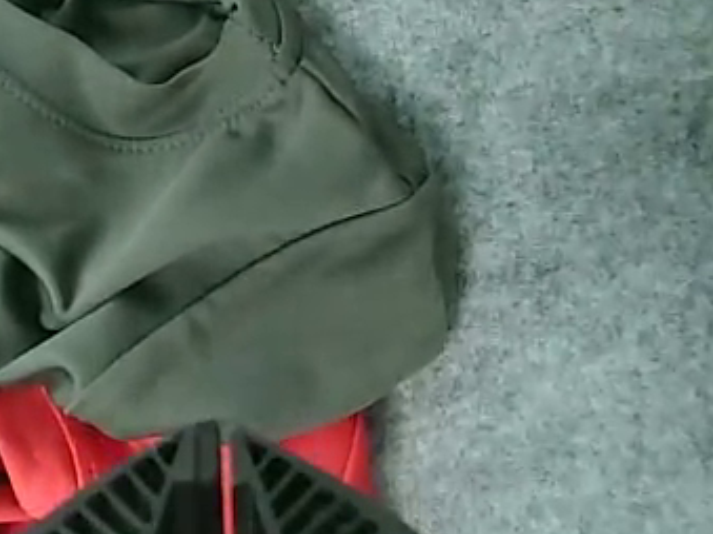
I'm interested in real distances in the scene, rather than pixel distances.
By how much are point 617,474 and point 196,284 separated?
126 mm

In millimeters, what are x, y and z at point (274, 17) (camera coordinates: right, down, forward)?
(-22, -67, 257)

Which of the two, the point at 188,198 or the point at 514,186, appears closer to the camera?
the point at 188,198

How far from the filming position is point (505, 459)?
0.271 metres

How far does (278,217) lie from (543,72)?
87 mm

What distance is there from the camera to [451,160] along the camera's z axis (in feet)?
0.909

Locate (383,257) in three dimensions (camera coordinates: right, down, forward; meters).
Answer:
(0.007, -0.002, 0.252)

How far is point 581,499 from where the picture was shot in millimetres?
268

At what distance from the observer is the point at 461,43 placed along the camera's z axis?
0.278 metres

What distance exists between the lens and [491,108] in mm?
276

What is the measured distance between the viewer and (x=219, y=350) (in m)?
0.237

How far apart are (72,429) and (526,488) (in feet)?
0.415

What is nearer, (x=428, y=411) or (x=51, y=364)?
(x=51, y=364)

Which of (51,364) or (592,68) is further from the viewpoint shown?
(592,68)

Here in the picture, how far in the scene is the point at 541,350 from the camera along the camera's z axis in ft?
0.891

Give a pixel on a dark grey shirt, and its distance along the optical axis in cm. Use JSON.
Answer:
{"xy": [156, 204], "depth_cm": 24.2}

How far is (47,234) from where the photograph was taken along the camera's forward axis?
23.5 cm

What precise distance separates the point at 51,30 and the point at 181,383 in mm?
98
